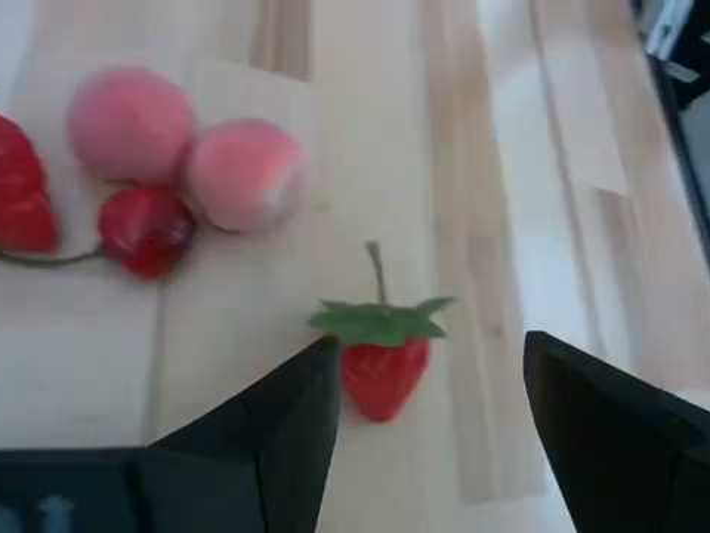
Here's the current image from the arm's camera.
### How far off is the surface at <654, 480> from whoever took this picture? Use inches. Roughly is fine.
2 inches.

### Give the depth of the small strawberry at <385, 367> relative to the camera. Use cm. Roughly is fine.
13 centimeters.

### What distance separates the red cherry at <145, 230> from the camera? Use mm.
128 millimeters.

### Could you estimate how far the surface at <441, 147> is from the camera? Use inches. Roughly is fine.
8 inches.

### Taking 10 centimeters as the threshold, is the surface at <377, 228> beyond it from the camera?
Yep.

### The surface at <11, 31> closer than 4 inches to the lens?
Nope.

